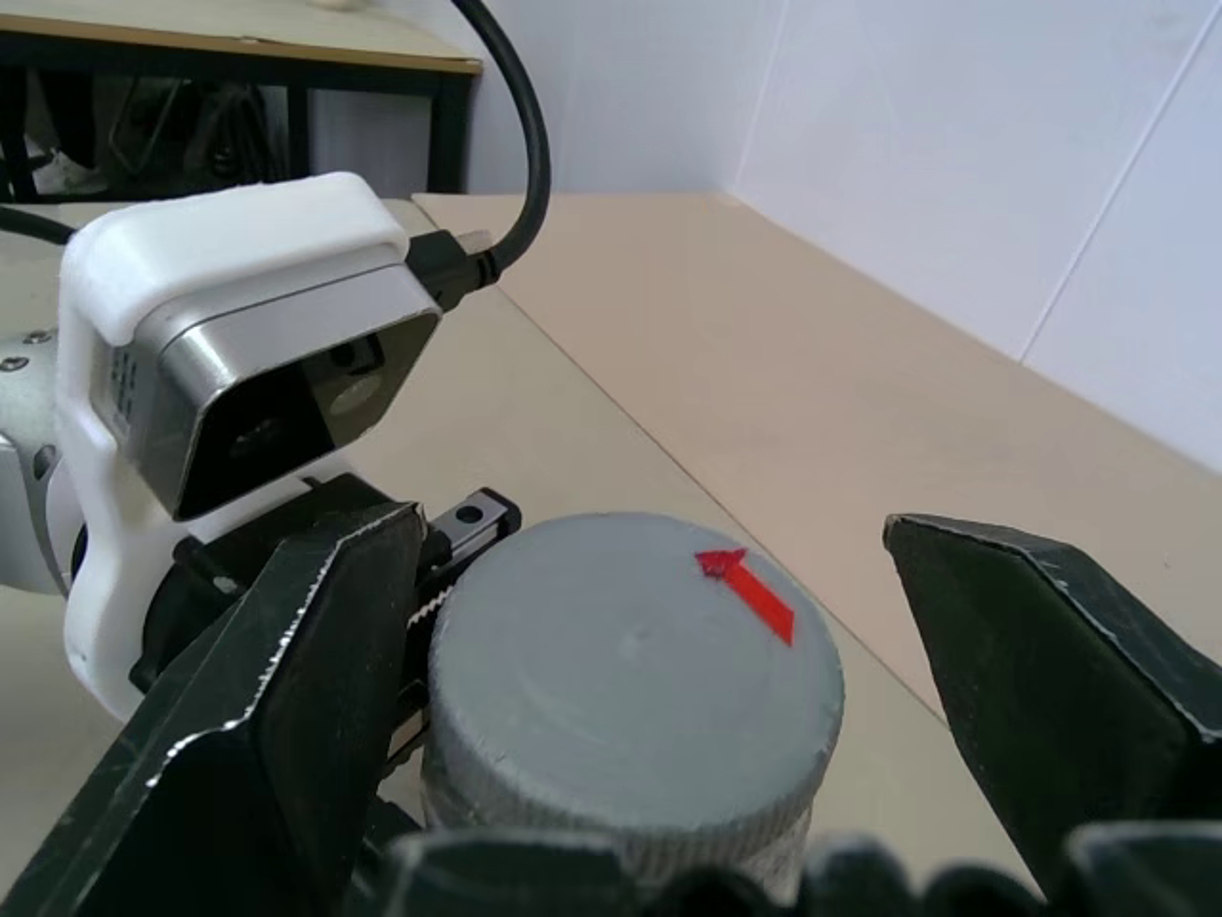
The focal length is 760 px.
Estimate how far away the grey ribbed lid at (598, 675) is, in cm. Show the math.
Actual span: about 4.6 cm
Endpoints: (434, 639), (838, 729)
Span in the image = sqrt((838 - 434)^2 + (729 - 639)^2) = 414 px
Depth = focal length * actual span / span in the image = 760 * 4.6 / 414 = 8.4 cm
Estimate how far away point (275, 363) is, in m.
0.102
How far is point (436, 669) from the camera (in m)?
0.084
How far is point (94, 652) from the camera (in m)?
0.139
